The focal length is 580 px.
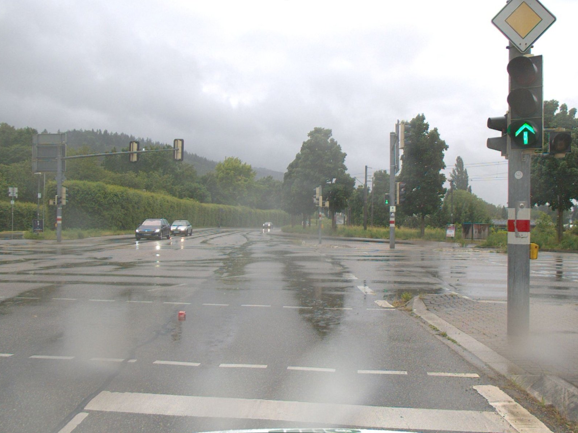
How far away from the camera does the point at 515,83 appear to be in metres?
7.46

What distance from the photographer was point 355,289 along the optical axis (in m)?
12.2

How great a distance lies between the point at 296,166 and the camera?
6437 centimetres

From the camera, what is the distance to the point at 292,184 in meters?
63.7

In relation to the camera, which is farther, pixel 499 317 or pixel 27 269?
pixel 27 269

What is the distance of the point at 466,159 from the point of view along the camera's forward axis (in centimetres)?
792

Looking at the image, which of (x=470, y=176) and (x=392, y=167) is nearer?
(x=470, y=176)

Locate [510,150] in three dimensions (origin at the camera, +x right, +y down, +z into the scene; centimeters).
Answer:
(301, -86, 794)

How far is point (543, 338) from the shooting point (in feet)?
24.1

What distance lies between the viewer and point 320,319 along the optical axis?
875cm

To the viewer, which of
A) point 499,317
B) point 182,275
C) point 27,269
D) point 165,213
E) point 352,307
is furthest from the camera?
point 165,213

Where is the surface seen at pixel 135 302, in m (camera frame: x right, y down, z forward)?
(-2.69, 1.45, 10.24)

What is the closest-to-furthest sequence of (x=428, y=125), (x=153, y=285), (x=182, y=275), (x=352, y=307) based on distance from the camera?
(x=352, y=307) → (x=153, y=285) → (x=182, y=275) → (x=428, y=125)

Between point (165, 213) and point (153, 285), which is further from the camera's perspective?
point (165, 213)

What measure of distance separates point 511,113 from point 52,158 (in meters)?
35.9

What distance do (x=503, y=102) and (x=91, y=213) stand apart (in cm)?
4576

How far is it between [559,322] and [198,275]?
9.19m

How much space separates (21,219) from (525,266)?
48.7 metres

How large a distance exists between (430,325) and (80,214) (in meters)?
44.3

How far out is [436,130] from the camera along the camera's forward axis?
45.0 m

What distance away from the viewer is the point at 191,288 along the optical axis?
1233 cm

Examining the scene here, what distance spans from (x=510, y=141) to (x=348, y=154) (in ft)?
155

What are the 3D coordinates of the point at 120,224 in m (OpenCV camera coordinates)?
(-15.17, 0.66, 52.27)
